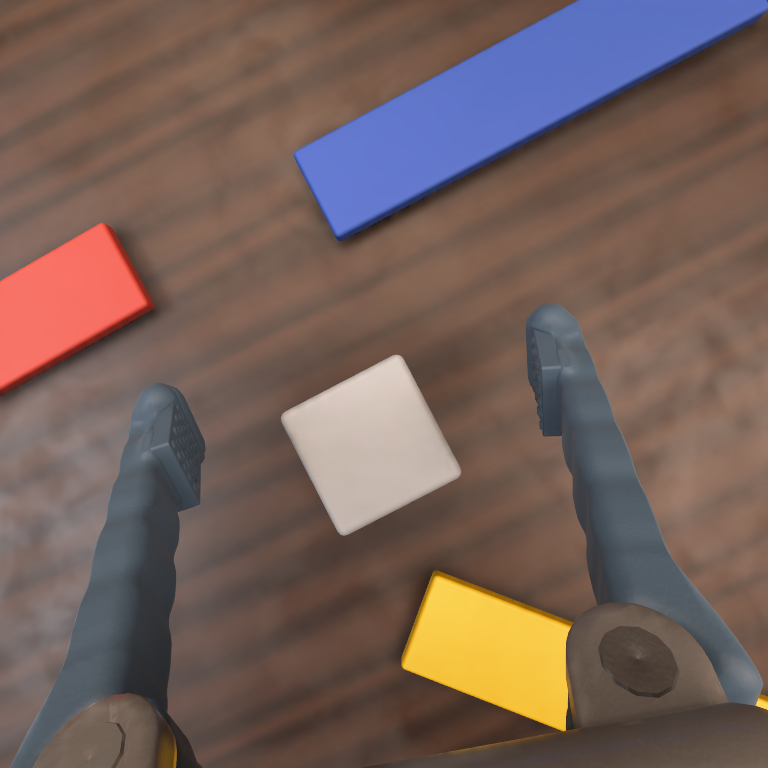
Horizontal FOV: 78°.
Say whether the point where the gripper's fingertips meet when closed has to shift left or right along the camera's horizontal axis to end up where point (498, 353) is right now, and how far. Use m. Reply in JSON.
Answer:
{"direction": "right", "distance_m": 0.063}

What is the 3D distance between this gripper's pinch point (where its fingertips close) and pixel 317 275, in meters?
0.072

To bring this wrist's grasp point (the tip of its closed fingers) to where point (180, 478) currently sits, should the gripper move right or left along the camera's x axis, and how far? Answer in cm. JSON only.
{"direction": "left", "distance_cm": 5.3}

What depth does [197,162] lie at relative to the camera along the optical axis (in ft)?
0.740

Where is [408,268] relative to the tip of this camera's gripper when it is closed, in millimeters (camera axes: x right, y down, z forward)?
(21, -53, 45)

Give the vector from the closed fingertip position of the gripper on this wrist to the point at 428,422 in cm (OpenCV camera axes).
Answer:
(2.5, 1.5, -1.0)

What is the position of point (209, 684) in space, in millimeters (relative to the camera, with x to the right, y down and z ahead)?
(-82, 142, 222)

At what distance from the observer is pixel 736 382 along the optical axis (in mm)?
216

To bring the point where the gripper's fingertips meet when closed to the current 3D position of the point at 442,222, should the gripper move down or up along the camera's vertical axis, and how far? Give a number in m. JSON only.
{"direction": "up", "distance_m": 0.075}

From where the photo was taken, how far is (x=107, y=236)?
217 mm

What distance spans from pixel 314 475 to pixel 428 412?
46 millimetres

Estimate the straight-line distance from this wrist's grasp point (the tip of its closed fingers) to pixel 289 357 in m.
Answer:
0.059

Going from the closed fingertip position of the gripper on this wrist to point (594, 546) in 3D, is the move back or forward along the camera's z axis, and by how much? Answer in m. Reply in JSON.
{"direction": "back", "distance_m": 0.087}

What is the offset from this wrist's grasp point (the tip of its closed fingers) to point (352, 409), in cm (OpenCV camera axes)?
(-0.2, 1.0, -0.9)

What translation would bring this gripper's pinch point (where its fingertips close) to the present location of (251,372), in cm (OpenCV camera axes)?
(-5.3, -0.4, 4.7)

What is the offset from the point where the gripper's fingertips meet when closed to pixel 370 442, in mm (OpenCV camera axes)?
(5, 22, -10)

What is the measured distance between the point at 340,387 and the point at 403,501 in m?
0.046

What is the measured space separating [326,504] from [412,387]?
5.2cm

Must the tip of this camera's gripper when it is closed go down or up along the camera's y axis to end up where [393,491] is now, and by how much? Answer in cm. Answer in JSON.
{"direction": "down", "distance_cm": 3.9}

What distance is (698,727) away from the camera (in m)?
0.048
